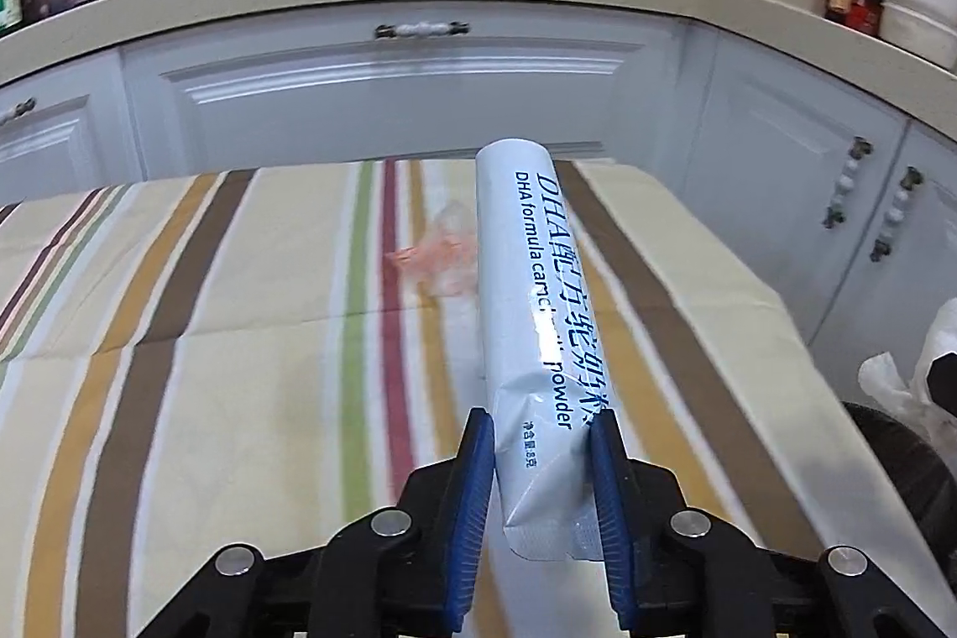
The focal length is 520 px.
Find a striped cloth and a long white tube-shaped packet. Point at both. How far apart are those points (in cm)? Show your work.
Striped cloth: at (129, 379), depth ≈ 20.4 cm
Long white tube-shaped packet: at (540, 334), depth ≈ 13.4 cm
Offset across the image ≈ 21.7 cm
Depth offset = 20.4 - 13.4 = 7.0 cm
Distance = sqrt(offset across the image^2 + depth offset^2) = sqrt(21.7^2 + 7.0^2) = 22.8 cm
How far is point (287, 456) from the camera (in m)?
0.192
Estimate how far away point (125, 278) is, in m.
0.262
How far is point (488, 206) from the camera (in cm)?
16.0
